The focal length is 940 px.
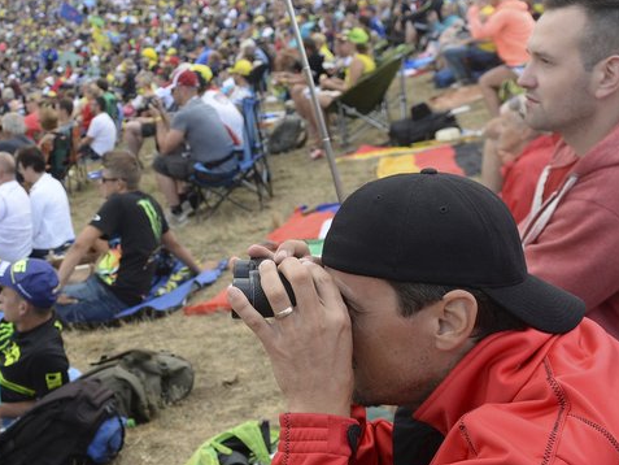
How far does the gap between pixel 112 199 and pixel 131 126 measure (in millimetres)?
5588

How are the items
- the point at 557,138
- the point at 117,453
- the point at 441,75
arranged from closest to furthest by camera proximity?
1. the point at 557,138
2. the point at 117,453
3. the point at 441,75

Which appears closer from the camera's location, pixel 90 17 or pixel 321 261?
pixel 321 261

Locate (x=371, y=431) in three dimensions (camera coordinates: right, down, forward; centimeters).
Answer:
(11, 37, 175)

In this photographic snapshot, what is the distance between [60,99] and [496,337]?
13372 mm

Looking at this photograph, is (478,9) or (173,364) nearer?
(173,364)

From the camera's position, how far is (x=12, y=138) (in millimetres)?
10867

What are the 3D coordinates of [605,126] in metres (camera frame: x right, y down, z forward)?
(0.78, -0.28, 2.66)

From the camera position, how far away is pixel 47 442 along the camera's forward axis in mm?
4008

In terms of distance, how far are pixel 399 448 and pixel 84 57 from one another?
26.3 metres

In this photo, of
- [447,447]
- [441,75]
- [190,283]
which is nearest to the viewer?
[447,447]

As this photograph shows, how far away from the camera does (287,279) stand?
1440 millimetres

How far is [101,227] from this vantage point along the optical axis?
6.38 meters

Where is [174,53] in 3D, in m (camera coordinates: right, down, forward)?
(-3.14, -4.14, 21.72)

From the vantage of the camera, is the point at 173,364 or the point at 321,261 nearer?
the point at 321,261

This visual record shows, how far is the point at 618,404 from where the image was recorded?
1.31 metres

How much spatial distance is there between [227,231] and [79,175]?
472 centimetres

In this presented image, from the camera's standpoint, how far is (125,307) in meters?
6.63

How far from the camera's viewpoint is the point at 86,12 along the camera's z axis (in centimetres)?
3472

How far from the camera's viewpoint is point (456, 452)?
134cm

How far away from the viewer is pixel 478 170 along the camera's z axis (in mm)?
8136

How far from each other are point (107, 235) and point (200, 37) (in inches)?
750

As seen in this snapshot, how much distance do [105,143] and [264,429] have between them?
947 cm
